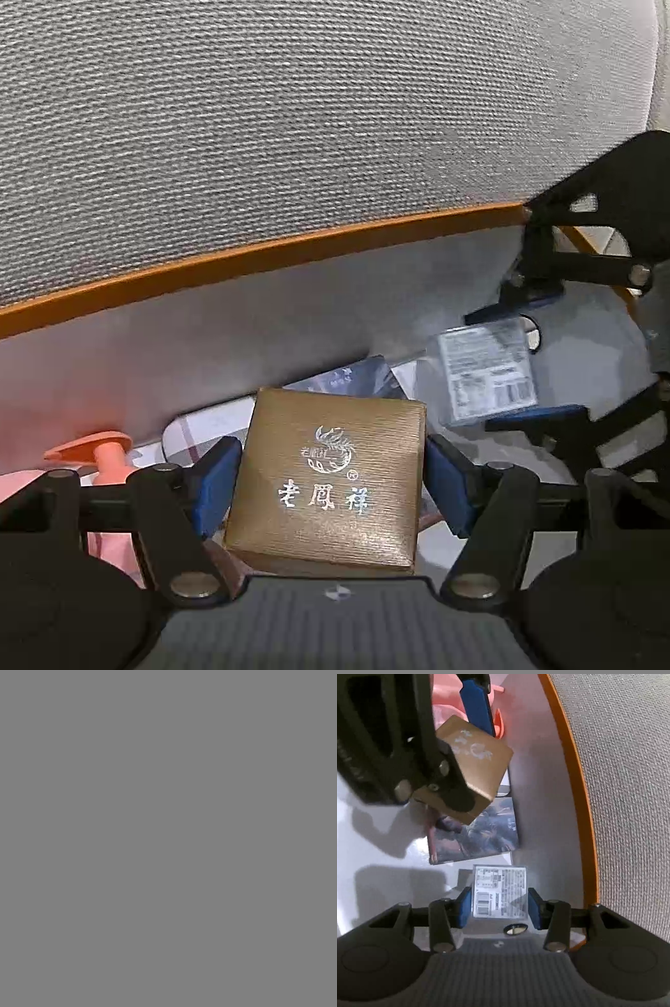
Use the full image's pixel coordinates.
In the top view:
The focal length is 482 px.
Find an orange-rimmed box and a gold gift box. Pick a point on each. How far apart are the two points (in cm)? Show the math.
Orange-rimmed box: pixel (182, 277), depth ≈ 16.2 cm
Gold gift box: pixel (328, 480), depth ≈ 12.8 cm
Gap in the image plane ≈ 7.9 cm
Depth gap = 16.2 − 12.8 = 3.4 cm
Straight-line distance = √(gap in the image plane² + depth gap²) = √(7.9² + 3.4²) = 8.6 cm
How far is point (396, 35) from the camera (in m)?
0.170
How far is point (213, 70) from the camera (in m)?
0.149
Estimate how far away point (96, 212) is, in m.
0.158
